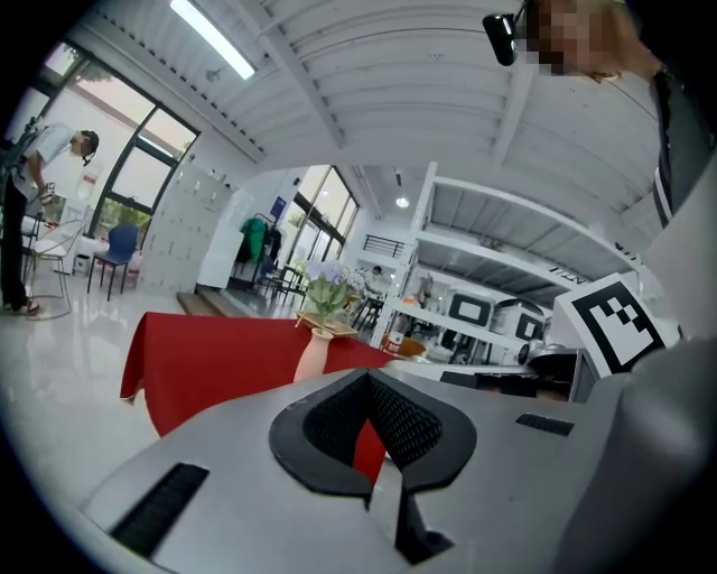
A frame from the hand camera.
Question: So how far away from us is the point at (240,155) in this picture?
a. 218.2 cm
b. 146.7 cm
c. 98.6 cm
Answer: a

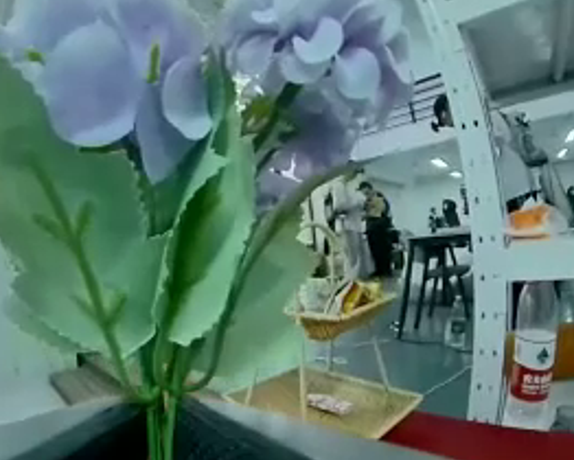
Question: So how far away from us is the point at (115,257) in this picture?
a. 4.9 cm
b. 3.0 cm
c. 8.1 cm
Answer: c

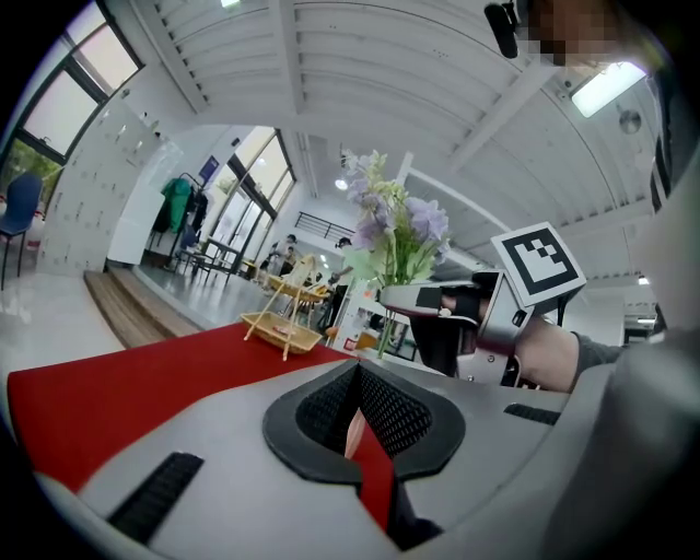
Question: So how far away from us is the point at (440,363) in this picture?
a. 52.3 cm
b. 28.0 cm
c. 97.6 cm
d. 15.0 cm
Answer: d

